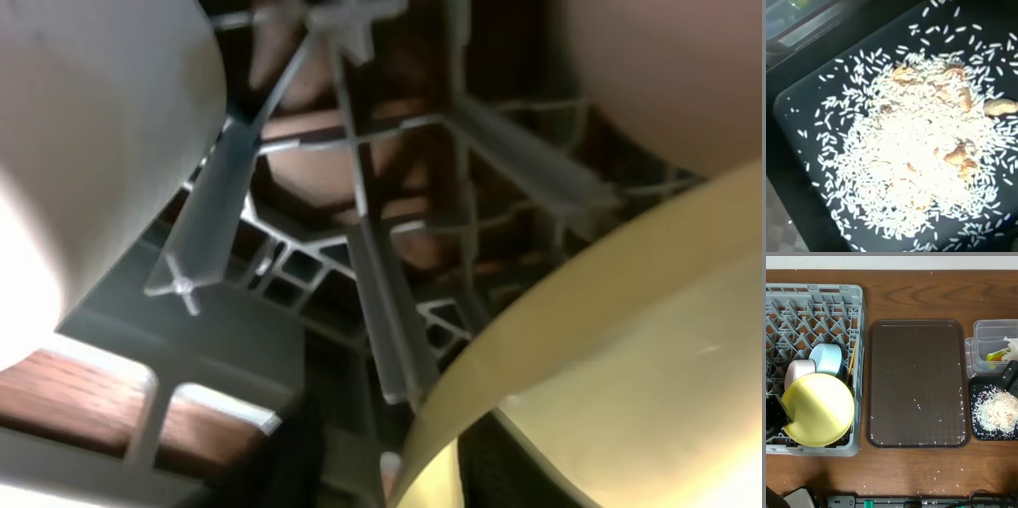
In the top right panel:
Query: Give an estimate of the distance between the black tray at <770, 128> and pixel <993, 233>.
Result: 17.5 cm
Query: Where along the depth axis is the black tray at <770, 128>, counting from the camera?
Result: It's about 26.4 cm away.
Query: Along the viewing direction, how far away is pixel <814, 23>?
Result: 25.5 cm.
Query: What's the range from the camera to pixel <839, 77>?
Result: I'd say 26.2 cm.
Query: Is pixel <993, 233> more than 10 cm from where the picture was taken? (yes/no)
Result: yes
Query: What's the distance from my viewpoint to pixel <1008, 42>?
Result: Estimated at 25.0 cm.
